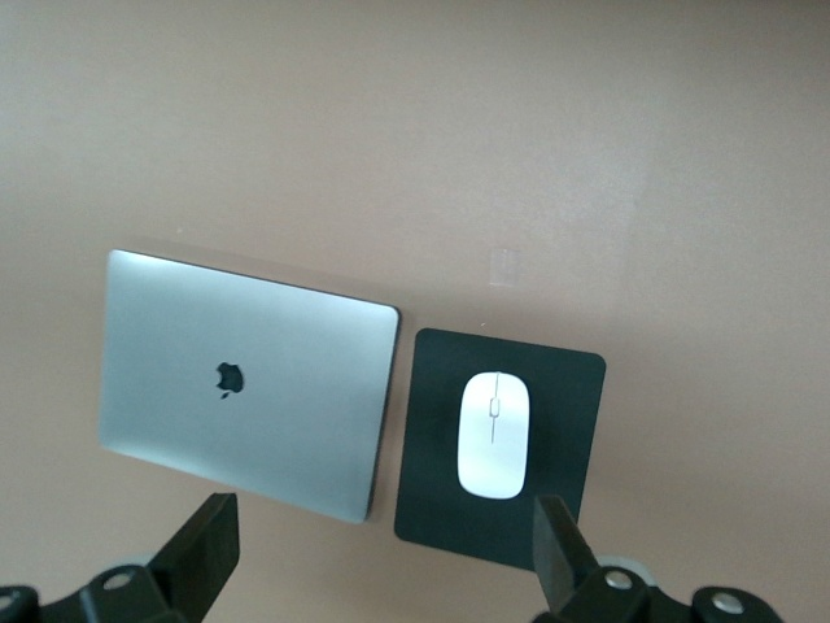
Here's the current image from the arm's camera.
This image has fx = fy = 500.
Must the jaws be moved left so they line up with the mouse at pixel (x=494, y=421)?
nope
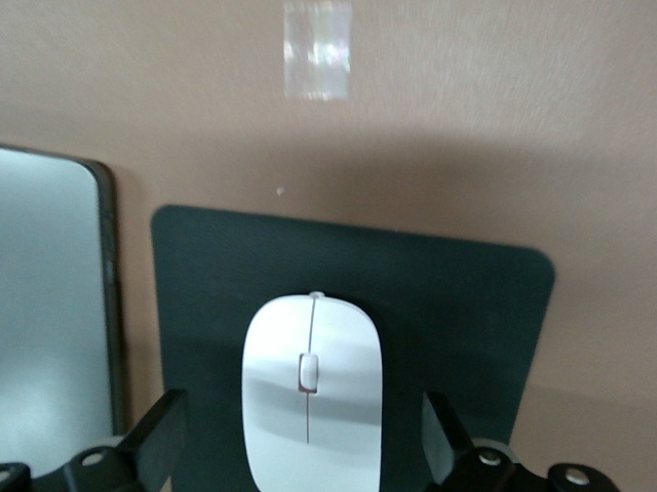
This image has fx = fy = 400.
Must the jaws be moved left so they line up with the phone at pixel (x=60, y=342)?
yep
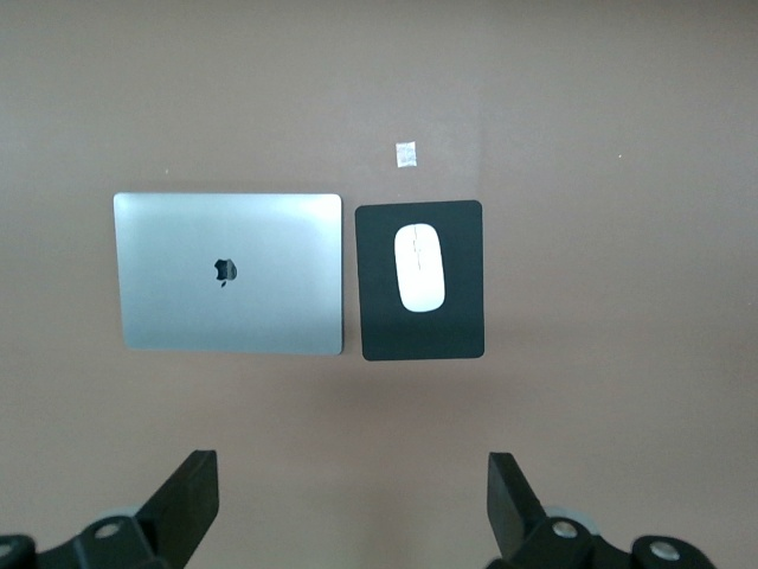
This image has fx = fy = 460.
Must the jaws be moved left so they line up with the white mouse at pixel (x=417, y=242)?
nope
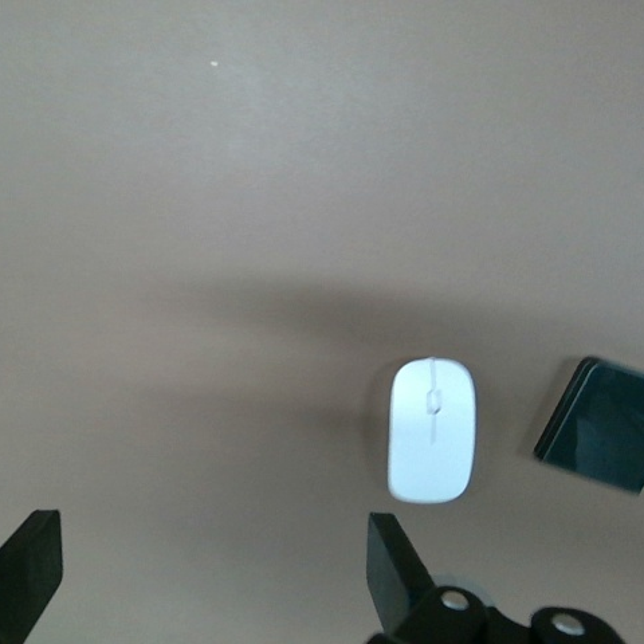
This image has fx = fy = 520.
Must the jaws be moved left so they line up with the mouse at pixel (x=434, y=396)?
nope
